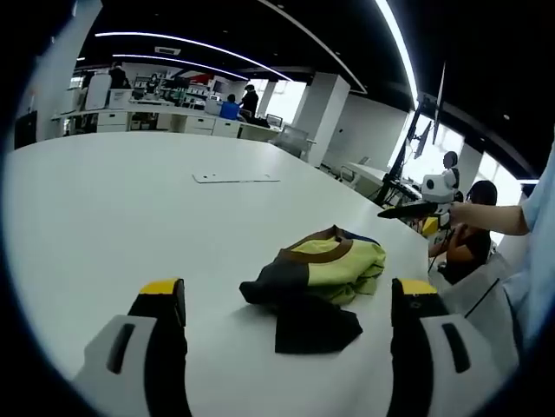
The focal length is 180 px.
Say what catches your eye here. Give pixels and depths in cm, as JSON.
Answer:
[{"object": "garment", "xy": [314, 274], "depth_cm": 20.6}, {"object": "flat white sheet", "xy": [237, 176], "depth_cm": 53.1}]

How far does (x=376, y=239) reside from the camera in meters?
0.481

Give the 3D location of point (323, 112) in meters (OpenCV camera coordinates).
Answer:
(0.873, -2.149, 3.862)

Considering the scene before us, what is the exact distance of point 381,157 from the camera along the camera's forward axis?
422.4 cm

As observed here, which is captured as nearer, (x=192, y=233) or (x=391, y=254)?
(x=192, y=233)

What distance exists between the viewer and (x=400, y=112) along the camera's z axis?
3674mm

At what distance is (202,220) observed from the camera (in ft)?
1.010

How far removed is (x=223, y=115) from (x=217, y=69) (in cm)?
447.7

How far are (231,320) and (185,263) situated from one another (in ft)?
0.332

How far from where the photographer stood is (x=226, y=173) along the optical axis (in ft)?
1.731

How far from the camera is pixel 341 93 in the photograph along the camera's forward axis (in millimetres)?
3813

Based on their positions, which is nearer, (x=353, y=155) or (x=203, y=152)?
(x=203, y=152)

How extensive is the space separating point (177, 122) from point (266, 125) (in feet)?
4.648

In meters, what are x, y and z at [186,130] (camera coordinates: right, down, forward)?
(-1.232, -0.905, 1.890)

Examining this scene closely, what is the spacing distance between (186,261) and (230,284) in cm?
7.1

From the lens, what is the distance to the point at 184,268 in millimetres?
207

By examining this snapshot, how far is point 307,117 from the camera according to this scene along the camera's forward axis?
13.637 ft

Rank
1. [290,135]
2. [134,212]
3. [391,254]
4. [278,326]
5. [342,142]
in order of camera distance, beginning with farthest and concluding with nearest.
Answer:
[342,142] > [290,135] > [391,254] > [134,212] > [278,326]
